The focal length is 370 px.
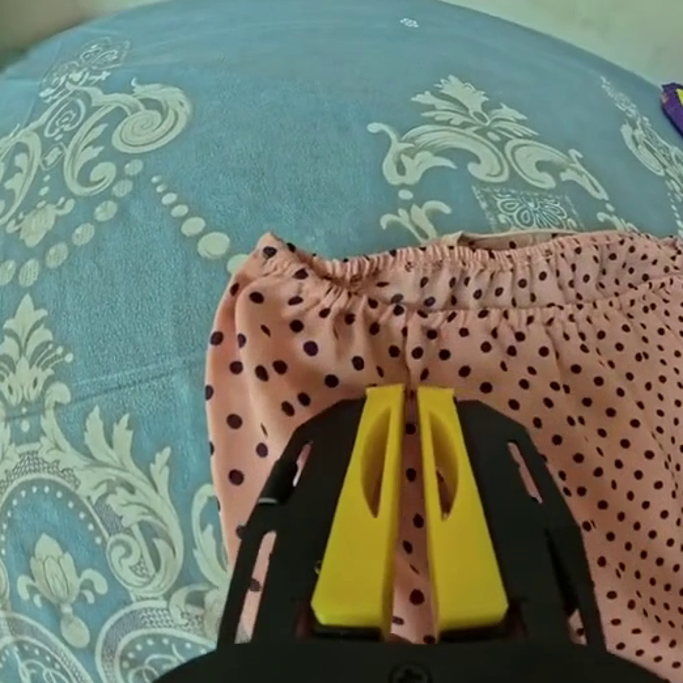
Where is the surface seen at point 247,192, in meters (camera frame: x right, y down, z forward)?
(-0.071, -0.110, 0.263)

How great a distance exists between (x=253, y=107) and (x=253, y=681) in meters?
0.376

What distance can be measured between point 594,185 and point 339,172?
0.294 meters

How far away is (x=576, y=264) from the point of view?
25.7cm

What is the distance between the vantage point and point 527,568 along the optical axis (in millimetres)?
57

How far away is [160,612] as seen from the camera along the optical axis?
15.4 cm

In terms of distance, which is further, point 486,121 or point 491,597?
point 486,121

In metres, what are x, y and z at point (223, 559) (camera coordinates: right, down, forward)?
(-0.069, 0.113, 0.172)

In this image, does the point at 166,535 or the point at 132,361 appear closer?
the point at 166,535

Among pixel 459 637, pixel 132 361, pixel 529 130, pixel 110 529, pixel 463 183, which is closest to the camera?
pixel 459 637

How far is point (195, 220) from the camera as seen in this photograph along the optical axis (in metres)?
0.250

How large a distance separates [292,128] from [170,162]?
103 millimetres

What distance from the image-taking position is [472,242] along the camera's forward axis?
0.255 meters

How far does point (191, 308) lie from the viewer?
0.225 metres

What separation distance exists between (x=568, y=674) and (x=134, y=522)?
21.2 centimetres

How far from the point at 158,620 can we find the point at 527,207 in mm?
415

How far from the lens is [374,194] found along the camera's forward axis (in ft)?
0.906

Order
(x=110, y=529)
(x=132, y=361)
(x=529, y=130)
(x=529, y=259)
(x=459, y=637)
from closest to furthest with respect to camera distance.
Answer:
(x=459, y=637)
(x=110, y=529)
(x=132, y=361)
(x=529, y=259)
(x=529, y=130)

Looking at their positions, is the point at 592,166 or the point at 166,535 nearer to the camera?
the point at 166,535

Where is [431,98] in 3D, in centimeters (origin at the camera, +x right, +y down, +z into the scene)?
(8.2, -25.9, 34.0)

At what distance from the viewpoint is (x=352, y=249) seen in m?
0.254

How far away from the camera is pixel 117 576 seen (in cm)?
16.0

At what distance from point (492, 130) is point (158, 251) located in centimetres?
33.4
